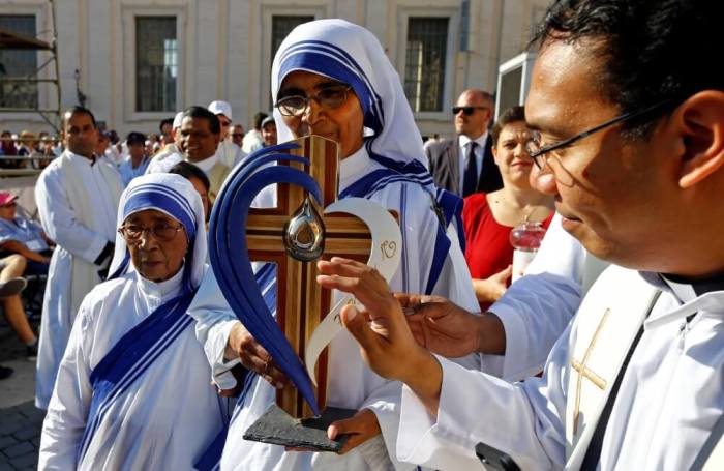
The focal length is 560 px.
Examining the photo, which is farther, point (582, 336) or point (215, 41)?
point (215, 41)

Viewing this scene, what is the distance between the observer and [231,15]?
63.4ft

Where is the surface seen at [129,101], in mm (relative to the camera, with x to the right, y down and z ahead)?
(-8389, -4820, 20078)

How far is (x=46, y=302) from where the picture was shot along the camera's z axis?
13.9 ft

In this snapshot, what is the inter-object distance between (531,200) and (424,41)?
58.7ft

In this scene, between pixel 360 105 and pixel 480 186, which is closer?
pixel 360 105

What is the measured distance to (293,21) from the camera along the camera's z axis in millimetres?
19781

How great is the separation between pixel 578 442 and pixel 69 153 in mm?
4570

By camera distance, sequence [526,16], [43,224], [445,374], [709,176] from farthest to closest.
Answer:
[526,16] → [43,224] → [445,374] → [709,176]

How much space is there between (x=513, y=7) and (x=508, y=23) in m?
0.51

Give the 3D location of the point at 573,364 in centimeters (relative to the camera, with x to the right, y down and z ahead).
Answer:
(46, 28, 121)

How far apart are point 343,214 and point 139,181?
4.38 ft

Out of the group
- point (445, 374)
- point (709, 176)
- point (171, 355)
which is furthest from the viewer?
point (171, 355)

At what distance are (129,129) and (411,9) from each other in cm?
1081

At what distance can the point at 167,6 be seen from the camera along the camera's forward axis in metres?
19.5

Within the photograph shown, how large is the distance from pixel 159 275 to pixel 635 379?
1.78 meters

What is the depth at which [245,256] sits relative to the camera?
128cm

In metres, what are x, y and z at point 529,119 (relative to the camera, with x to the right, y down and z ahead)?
(0.29, -0.20, 0.96)

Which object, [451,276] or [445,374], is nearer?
[445,374]

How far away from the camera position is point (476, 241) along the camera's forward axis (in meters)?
2.87

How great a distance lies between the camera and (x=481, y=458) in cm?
115

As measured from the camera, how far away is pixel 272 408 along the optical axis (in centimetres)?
144

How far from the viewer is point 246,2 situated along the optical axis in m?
19.2
